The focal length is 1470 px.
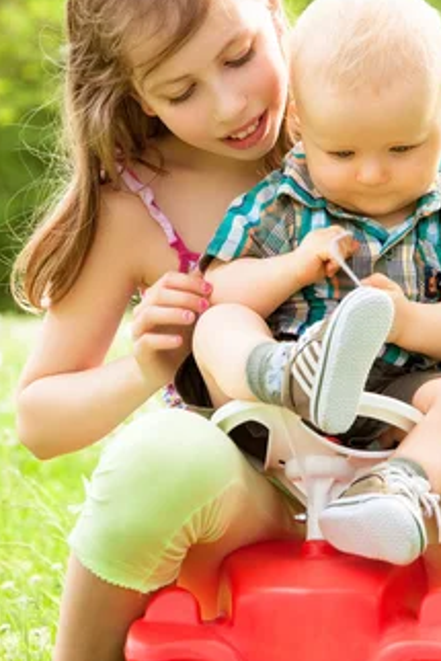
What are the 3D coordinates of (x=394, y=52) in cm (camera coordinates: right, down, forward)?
(26, -42, 223)

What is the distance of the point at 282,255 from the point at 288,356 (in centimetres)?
27

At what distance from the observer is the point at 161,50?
2.45 metres

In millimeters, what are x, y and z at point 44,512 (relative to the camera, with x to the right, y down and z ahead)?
(-401, 413, 3364)

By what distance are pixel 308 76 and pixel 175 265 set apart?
51 centimetres

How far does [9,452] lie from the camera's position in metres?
4.46

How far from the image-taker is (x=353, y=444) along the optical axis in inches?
92.1

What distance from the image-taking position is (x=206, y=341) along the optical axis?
2308mm

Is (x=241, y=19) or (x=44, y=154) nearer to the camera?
(x=241, y=19)

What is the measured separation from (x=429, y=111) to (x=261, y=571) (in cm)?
75

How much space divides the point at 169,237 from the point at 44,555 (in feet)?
3.38

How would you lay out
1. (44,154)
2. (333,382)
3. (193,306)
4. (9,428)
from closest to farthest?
(333,382), (193,306), (44,154), (9,428)

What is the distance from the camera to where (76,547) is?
2.30 metres

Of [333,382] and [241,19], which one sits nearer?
[333,382]

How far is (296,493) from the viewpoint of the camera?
234 cm

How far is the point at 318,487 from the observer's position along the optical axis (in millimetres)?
2271

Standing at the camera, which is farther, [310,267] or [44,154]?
[44,154]

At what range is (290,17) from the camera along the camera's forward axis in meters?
2.99

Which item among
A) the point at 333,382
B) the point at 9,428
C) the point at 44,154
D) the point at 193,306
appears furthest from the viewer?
the point at 9,428

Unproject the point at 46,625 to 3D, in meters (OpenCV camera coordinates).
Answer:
(-0.34, 0.58, 2.92)

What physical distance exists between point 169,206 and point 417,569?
0.82m

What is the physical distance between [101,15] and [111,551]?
35.6 inches

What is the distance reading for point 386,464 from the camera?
213 centimetres
